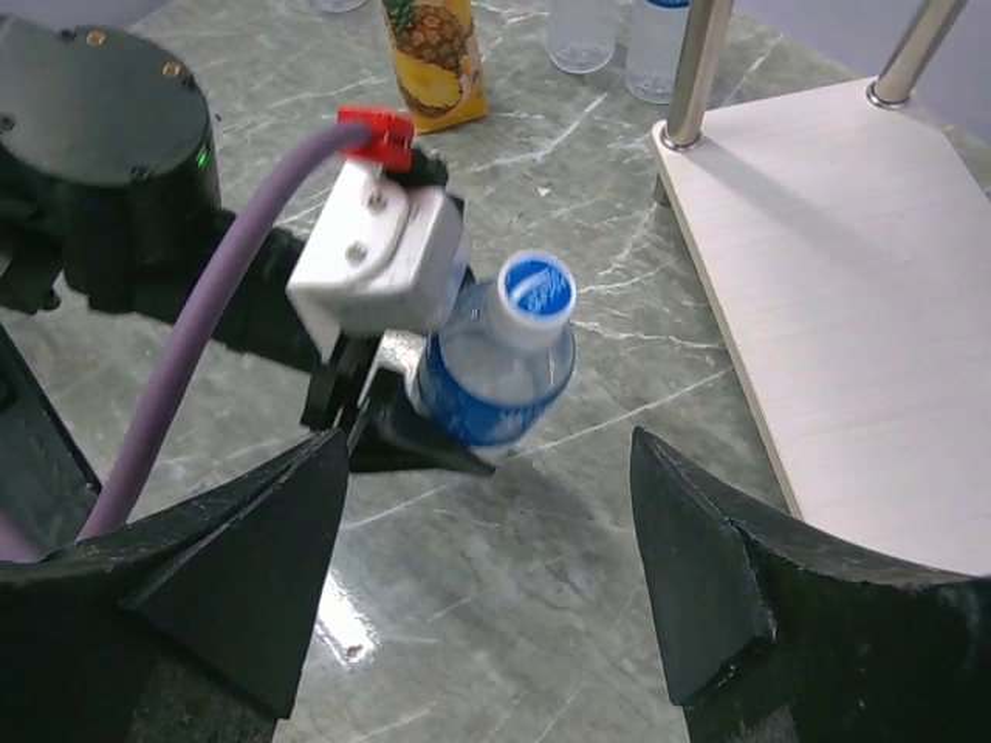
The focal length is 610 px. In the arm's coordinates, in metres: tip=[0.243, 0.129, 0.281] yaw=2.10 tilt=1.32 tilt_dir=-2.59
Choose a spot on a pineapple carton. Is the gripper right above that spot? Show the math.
Pineapple carton: pixel (431, 31)
Where the gripper would land: (541, 575)
Gap right in the picture ~ -0.072 m
Gap up in the picture ~ 0.387 m
Picture right, in the arm's axes = (cos(yaw), sin(yaw)) = (cos(2.10), sin(2.10)) = (-0.505, 0.863)
Picture up, in the arm's axes = (-sin(yaw), cos(yaw)) = (-0.863, -0.505)
Move = gap right * picture right + gap up * picture up = -0.072 * (-0.505, 0.863) + 0.387 * (-0.863, -0.505) = (-0.298, -0.258) m
New position = tip + move = (0.243, 0.129) + (-0.298, -0.258) = (-0.055, -0.129) m
Length of the move = sqrt((-0.298)**2 + (-0.258)**2) = 0.394 m
Lined up (within 0.02 m)? 0.394 >= 0.02, so no
